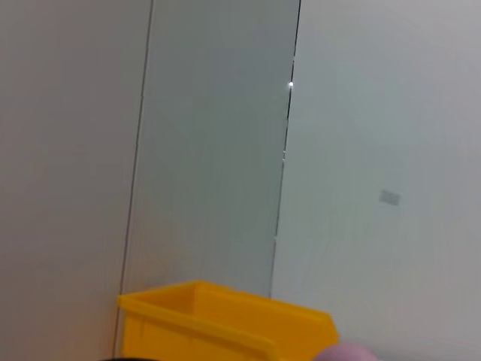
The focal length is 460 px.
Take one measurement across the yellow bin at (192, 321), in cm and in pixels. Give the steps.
Actual size ≈ 21.8 cm
Edges: (125, 321), (331, 321)
Size in the image = 331 - 125 = 206 px
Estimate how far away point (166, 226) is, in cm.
57.6
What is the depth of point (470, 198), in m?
0.73
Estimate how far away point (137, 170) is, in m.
0.52
